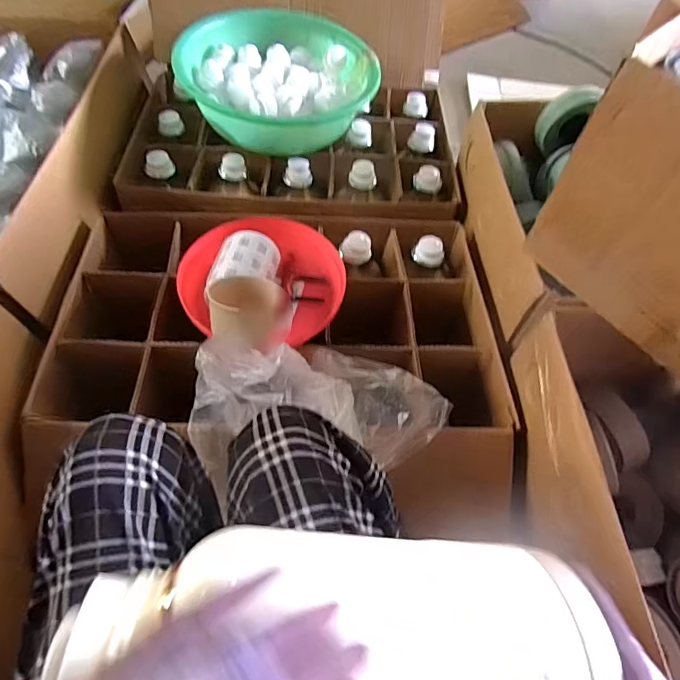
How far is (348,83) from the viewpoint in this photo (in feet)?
2.870

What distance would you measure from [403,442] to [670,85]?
1.469 feet

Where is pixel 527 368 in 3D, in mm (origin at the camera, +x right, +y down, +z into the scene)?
(252, 38, 643)

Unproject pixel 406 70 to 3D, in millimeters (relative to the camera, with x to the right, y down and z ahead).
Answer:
(148, -597, 1036)

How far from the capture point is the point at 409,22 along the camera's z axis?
985 millimetres

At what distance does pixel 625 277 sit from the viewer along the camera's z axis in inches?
21.05

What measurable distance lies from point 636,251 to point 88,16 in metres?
1.124

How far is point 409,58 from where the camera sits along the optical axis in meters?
1.023

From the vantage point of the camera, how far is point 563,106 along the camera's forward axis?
864mm

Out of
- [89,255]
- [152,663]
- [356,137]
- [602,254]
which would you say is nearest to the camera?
[152,663]

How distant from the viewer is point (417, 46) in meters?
1.008

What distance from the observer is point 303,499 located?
1.167 feet

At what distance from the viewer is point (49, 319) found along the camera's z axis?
2.274 ft

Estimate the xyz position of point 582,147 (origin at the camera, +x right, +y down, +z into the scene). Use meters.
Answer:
(0.259, -0.206, 0.503)

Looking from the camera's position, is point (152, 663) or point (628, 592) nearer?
point (152, 663)

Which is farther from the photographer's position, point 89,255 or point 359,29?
point 359,29

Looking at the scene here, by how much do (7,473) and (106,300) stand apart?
290 millimetres

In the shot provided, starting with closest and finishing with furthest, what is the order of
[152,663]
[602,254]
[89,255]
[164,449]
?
[152,663] → [164,449] → [602,254] → [89,255]

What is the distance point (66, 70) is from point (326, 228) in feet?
2.137

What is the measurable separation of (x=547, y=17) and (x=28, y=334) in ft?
8.280

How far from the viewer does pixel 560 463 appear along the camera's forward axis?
21.48 inches

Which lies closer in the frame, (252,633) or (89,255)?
(252,633)

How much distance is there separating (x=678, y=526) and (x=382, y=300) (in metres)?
0.551
